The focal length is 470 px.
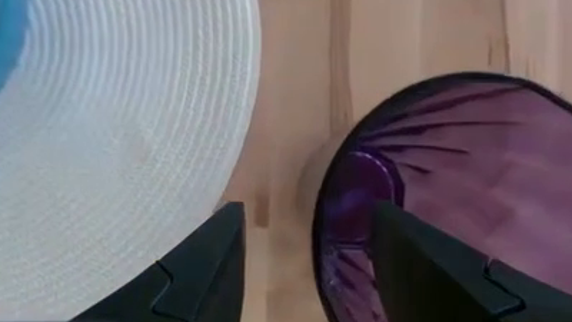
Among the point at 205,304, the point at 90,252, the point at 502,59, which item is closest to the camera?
the point at 205,304

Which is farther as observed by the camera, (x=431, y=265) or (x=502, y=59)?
(x=502, y=59)

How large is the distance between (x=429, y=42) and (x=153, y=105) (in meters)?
0.170

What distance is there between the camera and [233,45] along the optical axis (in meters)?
0.271

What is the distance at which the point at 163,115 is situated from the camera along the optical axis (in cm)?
26.8

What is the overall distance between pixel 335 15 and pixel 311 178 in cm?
9.9

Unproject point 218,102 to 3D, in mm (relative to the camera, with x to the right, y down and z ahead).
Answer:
(-40, -34, 270)

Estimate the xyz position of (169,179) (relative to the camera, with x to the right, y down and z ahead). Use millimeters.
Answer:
(-67, 11, 268)

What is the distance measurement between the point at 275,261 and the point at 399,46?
14.9cm

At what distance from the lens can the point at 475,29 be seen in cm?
28.7

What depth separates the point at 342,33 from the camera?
0.279m

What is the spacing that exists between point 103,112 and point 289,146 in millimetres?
109

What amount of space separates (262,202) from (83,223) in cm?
10.3

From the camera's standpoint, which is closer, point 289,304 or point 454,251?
point 454,251

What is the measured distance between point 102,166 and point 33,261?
0.066 metres

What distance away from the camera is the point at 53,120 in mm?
262

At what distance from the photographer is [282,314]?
0.276 metres

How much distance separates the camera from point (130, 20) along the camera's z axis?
266mm

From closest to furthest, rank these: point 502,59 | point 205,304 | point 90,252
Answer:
point 205,304
point 90,252
point 502,59

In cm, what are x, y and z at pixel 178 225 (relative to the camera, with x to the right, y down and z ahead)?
(-6.2, 3.7, 26.8)

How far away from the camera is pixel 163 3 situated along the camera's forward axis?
10.54 inches

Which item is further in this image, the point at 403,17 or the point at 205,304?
the point at 403,17

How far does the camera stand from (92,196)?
0.866ft
